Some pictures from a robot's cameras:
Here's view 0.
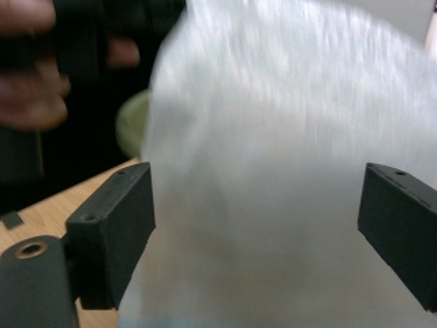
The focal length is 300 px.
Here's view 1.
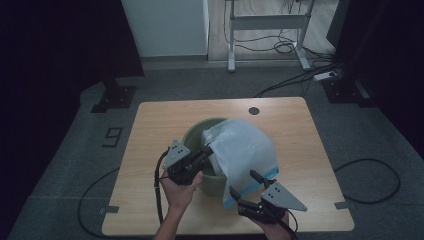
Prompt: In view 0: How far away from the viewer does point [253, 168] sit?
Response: 144 mm.

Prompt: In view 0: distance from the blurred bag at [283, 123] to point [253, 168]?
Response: 26 mm.

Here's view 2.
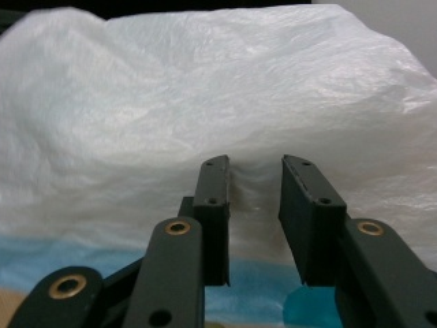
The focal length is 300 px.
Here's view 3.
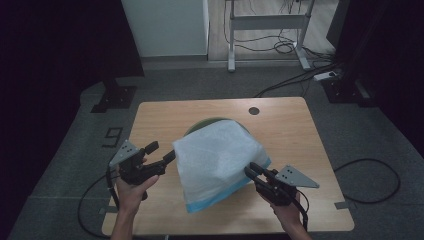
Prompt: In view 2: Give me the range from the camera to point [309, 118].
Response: 110 mm.

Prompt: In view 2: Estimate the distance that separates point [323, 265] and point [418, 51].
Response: 1797 mm.

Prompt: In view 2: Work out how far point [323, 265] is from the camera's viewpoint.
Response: 77 mm.

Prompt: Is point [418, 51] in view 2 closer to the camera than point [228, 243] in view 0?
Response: No.

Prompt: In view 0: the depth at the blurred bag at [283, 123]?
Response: 142 mm.

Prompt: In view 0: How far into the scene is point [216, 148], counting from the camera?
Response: 143 mm.

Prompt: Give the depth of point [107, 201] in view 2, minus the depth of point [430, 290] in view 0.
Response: 54 mm.

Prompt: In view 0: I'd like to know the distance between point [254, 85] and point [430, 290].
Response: 108 mm.

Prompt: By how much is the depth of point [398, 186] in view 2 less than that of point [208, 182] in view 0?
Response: 32 mm.

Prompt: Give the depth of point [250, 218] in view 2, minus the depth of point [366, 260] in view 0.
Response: -29 mm.

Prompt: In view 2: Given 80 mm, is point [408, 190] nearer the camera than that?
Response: No.

